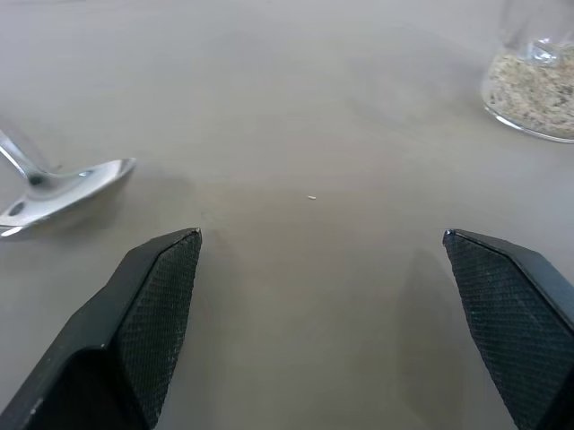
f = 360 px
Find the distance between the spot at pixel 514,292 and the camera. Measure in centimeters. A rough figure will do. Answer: About 7cm.
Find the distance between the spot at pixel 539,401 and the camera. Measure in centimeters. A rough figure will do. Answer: About 6cm.
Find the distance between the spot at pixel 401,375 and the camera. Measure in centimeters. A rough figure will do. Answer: About 8cm.
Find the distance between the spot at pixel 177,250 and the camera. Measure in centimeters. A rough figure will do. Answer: About 8cm.
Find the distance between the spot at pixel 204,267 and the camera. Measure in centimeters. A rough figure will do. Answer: About 10cm.
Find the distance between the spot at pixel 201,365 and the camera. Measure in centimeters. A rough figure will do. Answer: About 9cm.
